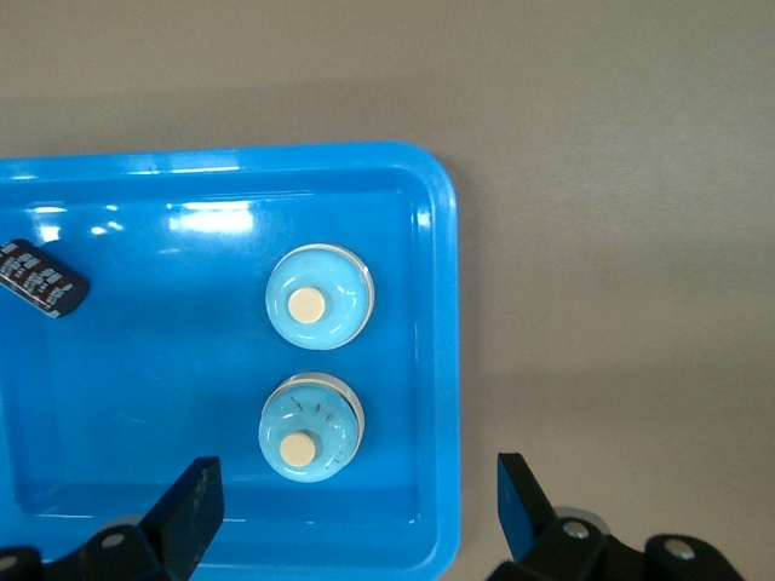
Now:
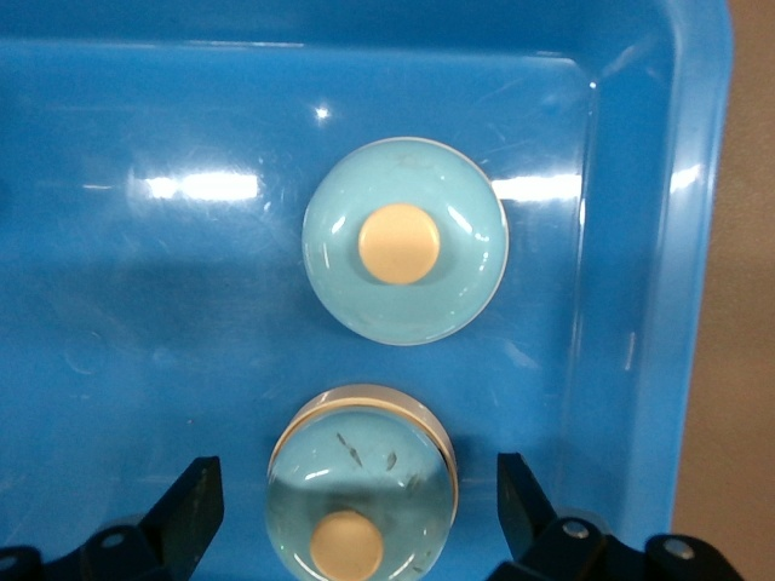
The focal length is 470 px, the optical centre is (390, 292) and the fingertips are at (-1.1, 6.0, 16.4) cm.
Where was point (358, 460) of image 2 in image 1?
[301, 408]
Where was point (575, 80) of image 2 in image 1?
[403, 202]
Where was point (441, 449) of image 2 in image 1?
[347, 400]
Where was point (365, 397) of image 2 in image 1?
[306, 378]
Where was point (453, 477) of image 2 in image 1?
[356, 415]
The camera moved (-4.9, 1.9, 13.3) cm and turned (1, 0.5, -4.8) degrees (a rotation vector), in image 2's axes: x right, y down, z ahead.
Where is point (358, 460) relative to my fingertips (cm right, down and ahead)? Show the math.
In image 1: (301, 408)
Lens distortion: small
With the camera's turn undone = (301, 408) rotated by (-1, -0.5, 4.8) degrees = (287, 409)
Disparity in x = 287 - 358 = -71 px
Pixels from centre = 287 - 390 = -103 px
Depth = (focal length · move right - pixels from centre · move ahead) / disparity = (470 · (-4.9) - (-103) · 13.3) / (-71) = (-2303 - (-1369.9)) / (-71) = -933.1 / (-71) = 13.1 cm
Right of the camera = (x - centre x) · depth / focal length = (358 - 390) · 13.1 / 470 = -0.9 cm
Down from the camera = (y - centre y) · depth / focal length = (460 - 292) · 13.1 / 470 = 4.7 cm
Offset = (right, down, depth) - fingertips = (-0.9, 4.7, 13.1) - (-1.1, 6.0, 16.4) = (0.2, -1.3, -3.3) cm
Is that point where the fingertips would close? maybe
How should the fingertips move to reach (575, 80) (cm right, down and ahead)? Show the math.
In image 1: (403, 202)
Lens distortion: small
With the camera's turn undone = (403, 202) rotated by (-1, -0.5, 4.8) degrees = (406, 212)
Disparity in x = 406 - 575 = -169 px
Pixels from centre = 406 - 390 = 16 px
Depth = (focal length · move right - pixels from centre · move ahead) / disparity = (470 · (-4.9) - 16 · 13.3) / (-169) = (-2303 - 212.8) / (-169) = -2515.8 / (-169) = 14.9 cm
Right of the camera = (x - centre x) · depth / focal length = (575 - 390) · 14.9 / 470 = 5.9 cm
Down from the camera = (y - centre y) · depth / focal length = (80 - 292) · 14.9 / 470 = -6.7 cm
Offset = (right, down, depth) - fingertips = (5.9, -6.7, 14.9) - (-1.1, 6.0, 16.4) = (7.0, -12.7, -1.5) cm
Is that point where the fingertips would close? no
